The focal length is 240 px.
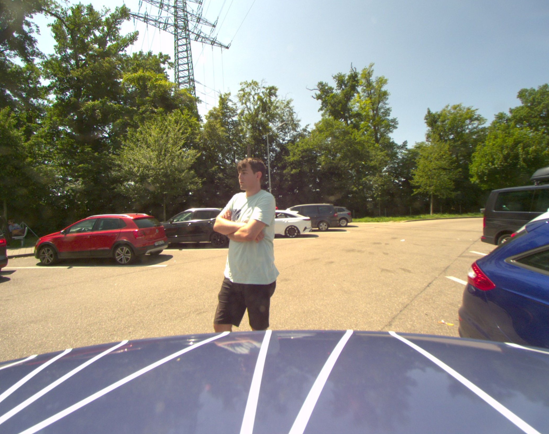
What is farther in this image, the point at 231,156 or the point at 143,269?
the point at 231,156

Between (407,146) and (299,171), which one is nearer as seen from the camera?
(299,171)

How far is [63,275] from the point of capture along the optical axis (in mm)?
6504

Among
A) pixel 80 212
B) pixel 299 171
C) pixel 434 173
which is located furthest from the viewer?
pixel 434 173

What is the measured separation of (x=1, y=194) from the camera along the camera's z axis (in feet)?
37.3

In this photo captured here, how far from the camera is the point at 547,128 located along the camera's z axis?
4598cm

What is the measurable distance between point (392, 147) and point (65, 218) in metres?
38.7

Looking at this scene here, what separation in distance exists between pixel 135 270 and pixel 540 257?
25.9 ft

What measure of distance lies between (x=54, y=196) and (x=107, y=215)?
13.5 feet

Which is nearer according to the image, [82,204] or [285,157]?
[82,204]

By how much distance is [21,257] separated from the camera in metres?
8.55

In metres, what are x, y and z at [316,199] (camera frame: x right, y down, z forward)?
(4.63, -1.97, 26.42)

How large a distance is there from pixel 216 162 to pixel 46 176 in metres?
14.5

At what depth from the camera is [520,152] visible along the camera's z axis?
23.5 m

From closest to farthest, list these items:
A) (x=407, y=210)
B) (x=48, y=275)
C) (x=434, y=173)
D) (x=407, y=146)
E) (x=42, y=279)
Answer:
(x=42, y=279), (x=48, y=275), (x=434, y=173), (x=407, y=210), (x=407, y=146)

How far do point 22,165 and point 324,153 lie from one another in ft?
84.9

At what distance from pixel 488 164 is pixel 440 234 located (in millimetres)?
19577

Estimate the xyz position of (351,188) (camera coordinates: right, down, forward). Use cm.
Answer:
(833, -307, 2607)

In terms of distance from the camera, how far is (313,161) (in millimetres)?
27635

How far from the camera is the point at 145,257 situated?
6.89 metres

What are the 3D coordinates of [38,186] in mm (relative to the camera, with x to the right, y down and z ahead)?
(-12413, -1632, 12302)

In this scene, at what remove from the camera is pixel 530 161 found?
24.1 metres

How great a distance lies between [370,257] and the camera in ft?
25.7
